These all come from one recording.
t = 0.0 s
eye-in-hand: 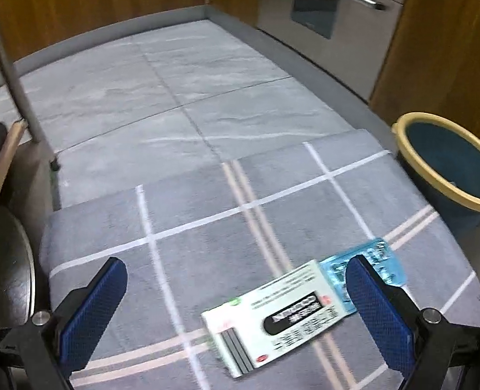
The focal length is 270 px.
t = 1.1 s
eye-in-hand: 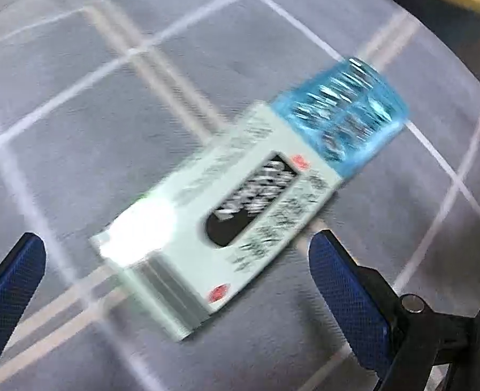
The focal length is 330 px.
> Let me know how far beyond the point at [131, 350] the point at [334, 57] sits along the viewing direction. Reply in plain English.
That's about 84 mm.
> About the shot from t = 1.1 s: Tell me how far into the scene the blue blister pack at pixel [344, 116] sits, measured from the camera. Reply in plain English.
The depth is 217 mm.
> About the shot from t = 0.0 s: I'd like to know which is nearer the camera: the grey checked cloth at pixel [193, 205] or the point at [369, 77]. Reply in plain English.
The grey checked cloth at pixel [193, 205], it seems.
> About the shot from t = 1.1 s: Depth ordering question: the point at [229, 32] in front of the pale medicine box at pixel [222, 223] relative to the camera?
No.
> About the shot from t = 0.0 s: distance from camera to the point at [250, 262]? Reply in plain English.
Maybe 291 mm.
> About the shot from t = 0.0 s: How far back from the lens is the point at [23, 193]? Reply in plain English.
Its depth is about 444 mm.
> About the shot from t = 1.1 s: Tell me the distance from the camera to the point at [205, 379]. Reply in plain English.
That's 161 mm.
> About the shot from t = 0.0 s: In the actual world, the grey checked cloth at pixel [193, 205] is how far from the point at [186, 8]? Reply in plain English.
Around 1337 mm.
